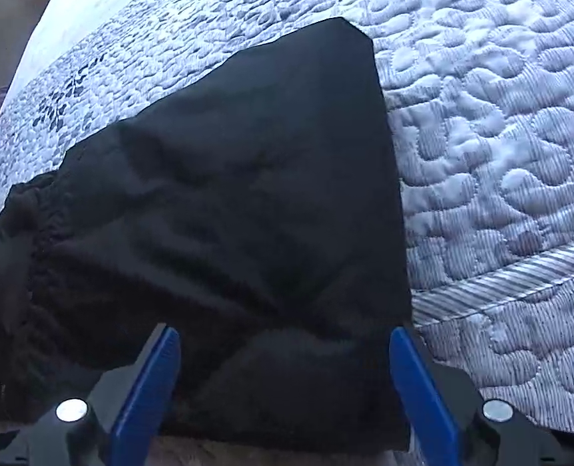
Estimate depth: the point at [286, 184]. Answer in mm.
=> The depth is 185 millimetres.
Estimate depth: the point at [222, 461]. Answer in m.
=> It's roughly 0.209 metres from the lens.
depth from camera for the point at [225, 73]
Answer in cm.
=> Estimated at 22.6 centimetres.
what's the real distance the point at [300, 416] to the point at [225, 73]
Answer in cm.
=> Looks like 18.8 centimetres.
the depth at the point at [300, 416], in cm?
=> Close to 15.3 centimetres.
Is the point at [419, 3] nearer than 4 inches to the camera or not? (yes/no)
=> no
